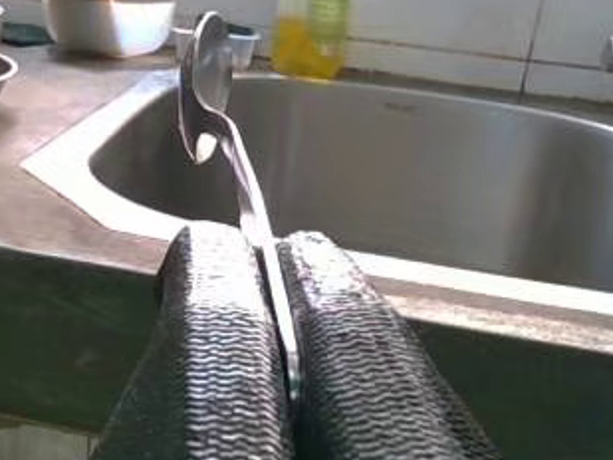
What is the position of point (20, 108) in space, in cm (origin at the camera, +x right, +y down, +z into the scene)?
(-19.5, -8.3, 52.6)

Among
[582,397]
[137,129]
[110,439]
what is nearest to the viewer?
[110,439]

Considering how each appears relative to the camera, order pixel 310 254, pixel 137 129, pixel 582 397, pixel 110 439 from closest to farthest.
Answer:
pixel 110 439 < pixel 310 254 < pixel 582 397 < pixel 137 129

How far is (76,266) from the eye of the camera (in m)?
0.310

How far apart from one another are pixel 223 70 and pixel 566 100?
0.693 m

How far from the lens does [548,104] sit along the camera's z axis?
2.601 ft

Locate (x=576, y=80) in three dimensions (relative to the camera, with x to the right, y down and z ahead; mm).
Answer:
(259, -147, 824)

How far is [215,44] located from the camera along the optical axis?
18.6 centimetres

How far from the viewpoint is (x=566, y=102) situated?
31.92 inches

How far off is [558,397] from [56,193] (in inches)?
9.28

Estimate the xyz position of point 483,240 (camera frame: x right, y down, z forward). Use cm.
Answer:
(16.4, 0.9, 80.1)

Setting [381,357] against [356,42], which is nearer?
[381,357]

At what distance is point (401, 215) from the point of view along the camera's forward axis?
2.659 ft

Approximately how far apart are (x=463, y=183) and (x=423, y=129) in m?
0.064

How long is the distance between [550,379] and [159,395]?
0.269 meters

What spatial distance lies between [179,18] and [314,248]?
77.2 cm

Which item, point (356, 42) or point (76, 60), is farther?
point (356, 42)

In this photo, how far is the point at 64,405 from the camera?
0.335m

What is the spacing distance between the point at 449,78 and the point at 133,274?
0.583 meters

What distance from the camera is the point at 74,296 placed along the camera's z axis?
0.315 meters

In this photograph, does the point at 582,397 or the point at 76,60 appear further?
the point at 76,60

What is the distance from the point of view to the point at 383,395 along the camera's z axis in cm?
6.8

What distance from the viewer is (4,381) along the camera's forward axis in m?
0.333
